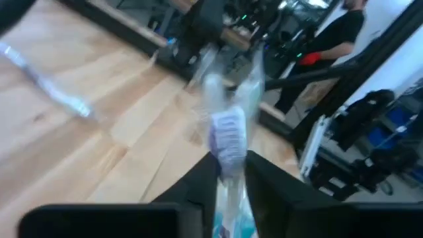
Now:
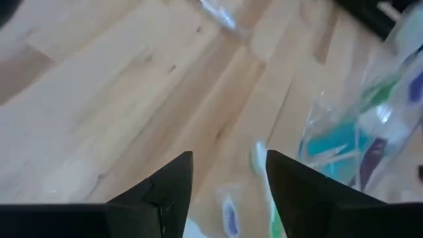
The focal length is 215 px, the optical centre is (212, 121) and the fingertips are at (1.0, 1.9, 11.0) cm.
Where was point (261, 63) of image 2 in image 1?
[121, 149]
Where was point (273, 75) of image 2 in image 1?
[136, 159]
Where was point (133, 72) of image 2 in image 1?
out of view
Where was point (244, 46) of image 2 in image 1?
[103, 132]
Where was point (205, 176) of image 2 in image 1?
out of view
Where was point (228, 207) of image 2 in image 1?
out of view
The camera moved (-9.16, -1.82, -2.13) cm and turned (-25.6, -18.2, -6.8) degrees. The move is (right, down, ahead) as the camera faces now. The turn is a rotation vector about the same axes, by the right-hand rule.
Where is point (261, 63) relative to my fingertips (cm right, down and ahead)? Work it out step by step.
In image 1: (121, 149)
Lens distortion: small
With the camera's turn undone = (121, 149) rotated by (25.6, 18.2, 6.8) degrees = (196, 45)
Disparity in x = 196 − 261 = -65 px
Pixels from centre = 196 − 212 = -16 px
Depth = (focal length × move right − pixels from centre × move ahead) / disparity = (215 × (-9.16) − (-16) × (-2.13)) / (-65) = (-1969.4 − 34.08) / (-65) = -2003.48 / (-65) = 30.8 cm
Right of the camera = (x − centre x) × depth / focal length = (261 − 212) × 30.8 / 215 = 7.0 cm
Down from the camera = (y − centre y) × depth / focal length = (63 − 121) × 30.8 / 215 = -8.3 cm
Offset = (right, down, depth) − fingertips = (7.0, -8.3, 30.8) − (1.0, 1.9, 11.0) = (6.0, -10.2, 19.8) cm
Between the fingers? no
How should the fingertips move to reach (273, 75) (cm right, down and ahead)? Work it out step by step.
In image 1: (136, 159)
Lens distortion: small
With the camera's turn undone = (136, 159) rotated by (25.6, 18.2, 6.8) degrees = (209, 56)
Disparity in x = 209 − 273 = -64 px
Pixels from centre = 209 − 212 = -3 px
Depth = (focal length × move right − pixels from centre × move ahead) / disparity = (215 × (-9.16) − (-3) × (-2.13)) / (-64) = (-1969.4 − 6.39) / (-64) = -1975.79 / (-64) = 30.9 cm
Right of the camera = (x − centre x) × depth / focal length = (273 − 212) × 30.9 / 215 = 8.8 cm
Down from the camera = (y − centre y) × depth / focal length = (75 − 121) × 30.9 / 215 = -6.6 cm
Offset = (right, down, depth) − fingertips = (8.8, -6.6, 30.9) − (1.0, 1.9, 11.0) = (7.8, -8.5, 19.9) cm
Between the fingers? no
